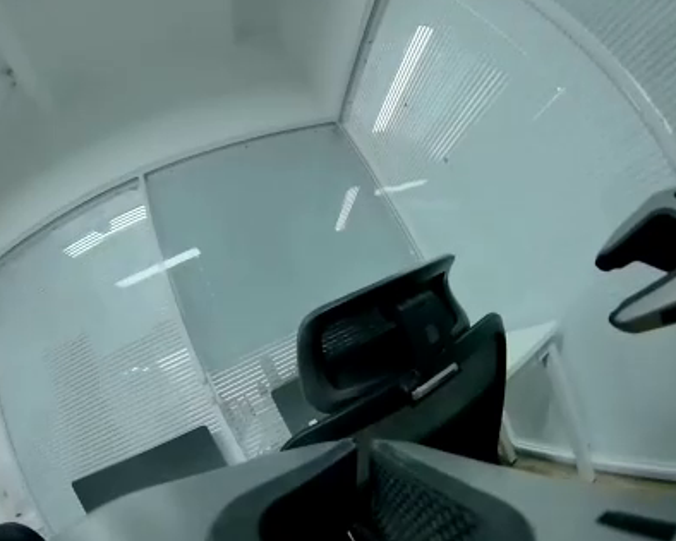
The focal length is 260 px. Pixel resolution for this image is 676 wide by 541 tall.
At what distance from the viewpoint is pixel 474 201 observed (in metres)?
1.023

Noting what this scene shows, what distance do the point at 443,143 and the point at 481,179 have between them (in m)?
0.249

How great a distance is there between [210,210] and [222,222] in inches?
4.17

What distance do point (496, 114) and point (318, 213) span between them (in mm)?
970

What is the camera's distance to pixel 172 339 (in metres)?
1.064

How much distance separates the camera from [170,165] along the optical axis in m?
1.393

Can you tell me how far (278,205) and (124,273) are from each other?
87.1 cm

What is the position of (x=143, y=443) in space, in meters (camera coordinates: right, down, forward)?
(-0.899, 0.730, 0.859)

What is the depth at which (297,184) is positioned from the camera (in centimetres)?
149.3

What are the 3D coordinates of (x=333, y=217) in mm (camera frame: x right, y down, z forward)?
(-25, -298, 1454)

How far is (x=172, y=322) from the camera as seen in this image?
3.583ft

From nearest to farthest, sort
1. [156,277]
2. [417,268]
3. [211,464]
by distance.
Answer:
[417,268], [211,464], [156,277]

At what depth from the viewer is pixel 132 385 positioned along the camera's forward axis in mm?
948

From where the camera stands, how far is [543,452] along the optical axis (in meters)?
0.928

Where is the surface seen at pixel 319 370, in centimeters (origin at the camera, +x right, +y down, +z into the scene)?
(-2.9, 14.9, 36.9)

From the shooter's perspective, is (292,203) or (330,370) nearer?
(330,370)

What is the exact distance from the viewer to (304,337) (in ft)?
1.182

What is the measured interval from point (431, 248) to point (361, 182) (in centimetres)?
59.9

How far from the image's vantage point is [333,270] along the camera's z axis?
1.337 m

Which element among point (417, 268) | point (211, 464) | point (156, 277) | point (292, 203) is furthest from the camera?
point (292, 203)

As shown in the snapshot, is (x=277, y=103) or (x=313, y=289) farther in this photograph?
(x=277, y=103)

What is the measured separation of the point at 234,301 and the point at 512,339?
1.236m

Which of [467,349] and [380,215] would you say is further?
[380,215]
